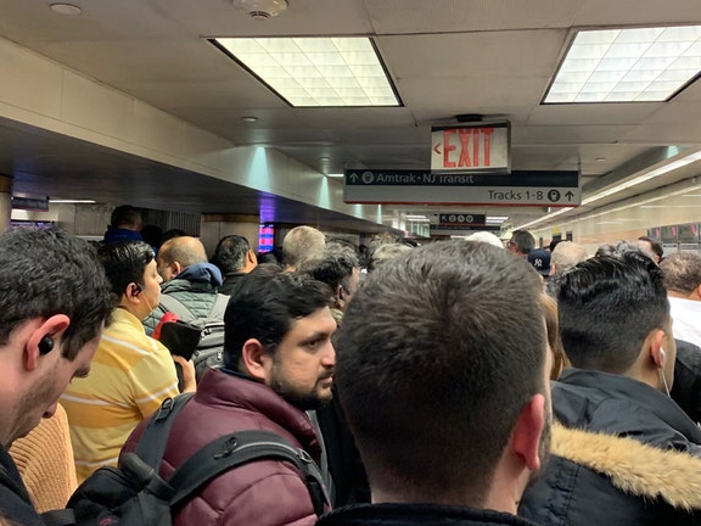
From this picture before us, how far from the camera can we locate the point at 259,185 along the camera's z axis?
7.10 meters

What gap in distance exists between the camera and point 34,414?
3.68 ft

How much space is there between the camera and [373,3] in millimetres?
2725

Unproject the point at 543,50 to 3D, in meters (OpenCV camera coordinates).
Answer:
(1.17, -1.29, 3.30)

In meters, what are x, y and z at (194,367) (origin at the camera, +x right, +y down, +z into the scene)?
(-0.72, 0.48, 2.51)

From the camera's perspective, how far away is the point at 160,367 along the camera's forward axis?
1.91 metres

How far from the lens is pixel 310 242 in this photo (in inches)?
148

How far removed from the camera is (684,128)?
5379 millimetres

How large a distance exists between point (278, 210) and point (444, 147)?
5.44 metres

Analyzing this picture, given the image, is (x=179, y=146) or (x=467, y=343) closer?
(x=467, y=343)

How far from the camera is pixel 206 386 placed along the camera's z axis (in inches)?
56.7

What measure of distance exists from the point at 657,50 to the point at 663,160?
414cm

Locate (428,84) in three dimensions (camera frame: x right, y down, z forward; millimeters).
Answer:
(586, -1333, 4064)

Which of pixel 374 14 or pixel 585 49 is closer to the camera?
pixel 374 14

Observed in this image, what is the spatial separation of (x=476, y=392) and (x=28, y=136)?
425 centimetres

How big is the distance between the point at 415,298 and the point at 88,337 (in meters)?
0.84

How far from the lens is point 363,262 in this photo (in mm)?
6743

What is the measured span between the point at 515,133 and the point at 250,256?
3.24 meters

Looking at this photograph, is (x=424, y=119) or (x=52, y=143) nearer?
(x=52, y=143)

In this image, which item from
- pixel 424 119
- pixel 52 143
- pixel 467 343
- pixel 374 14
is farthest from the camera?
pixel 424 119

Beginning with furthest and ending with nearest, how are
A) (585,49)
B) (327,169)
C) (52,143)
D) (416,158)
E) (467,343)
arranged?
(327,169)
(416,158)
(52,143)
(585,49)
(467,343)

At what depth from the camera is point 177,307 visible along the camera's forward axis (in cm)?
302

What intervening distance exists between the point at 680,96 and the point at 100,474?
15.9ft
